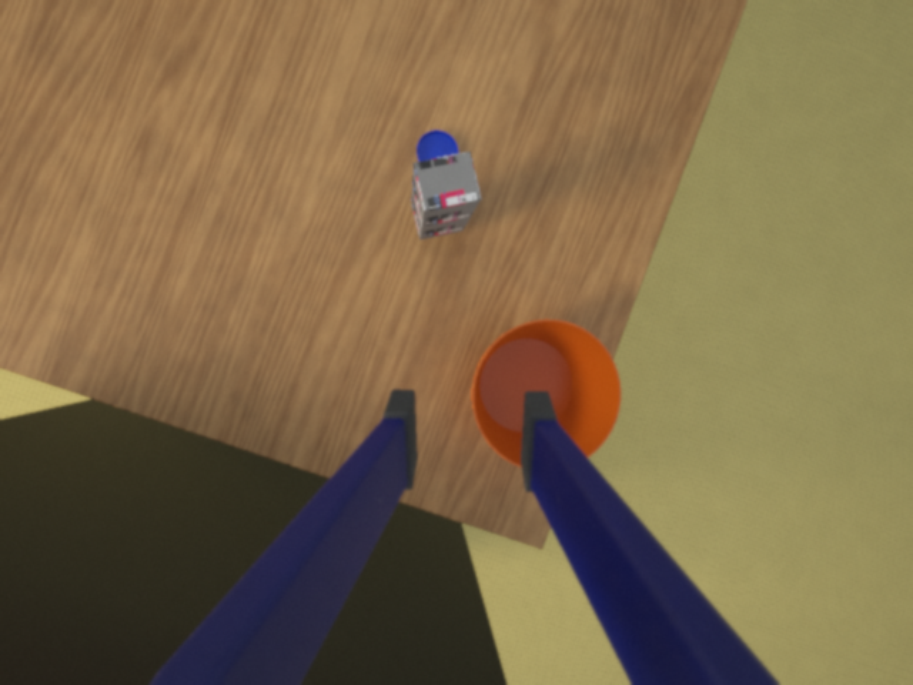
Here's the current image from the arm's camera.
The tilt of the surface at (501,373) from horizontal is 0 degrees.
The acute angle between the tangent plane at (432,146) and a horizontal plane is 0 degrees.
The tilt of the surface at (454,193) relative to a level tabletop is 0 degrees.
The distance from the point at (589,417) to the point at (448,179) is 314 millimetres.
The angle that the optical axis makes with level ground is 84 degrees.
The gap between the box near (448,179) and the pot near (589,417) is 127 millimetres.
